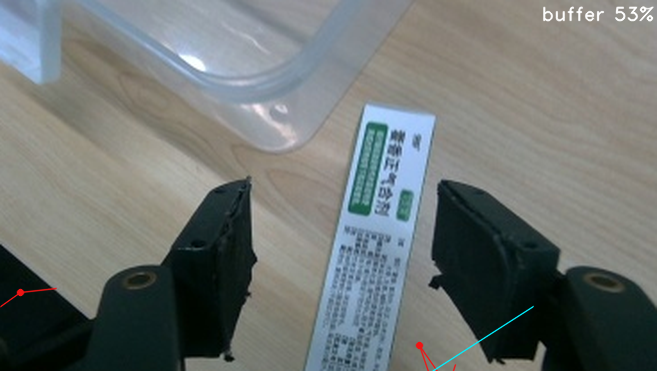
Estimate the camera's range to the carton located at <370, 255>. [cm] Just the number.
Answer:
14.0
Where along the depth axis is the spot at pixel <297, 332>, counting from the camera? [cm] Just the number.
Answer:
22.3
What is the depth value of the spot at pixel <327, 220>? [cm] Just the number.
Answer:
23.5
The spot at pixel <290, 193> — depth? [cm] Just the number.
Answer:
23.9
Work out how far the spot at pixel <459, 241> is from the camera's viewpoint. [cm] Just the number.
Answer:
9.0
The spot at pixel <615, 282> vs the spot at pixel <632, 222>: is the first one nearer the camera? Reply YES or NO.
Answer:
YES.
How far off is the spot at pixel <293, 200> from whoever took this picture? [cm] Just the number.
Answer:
23.8
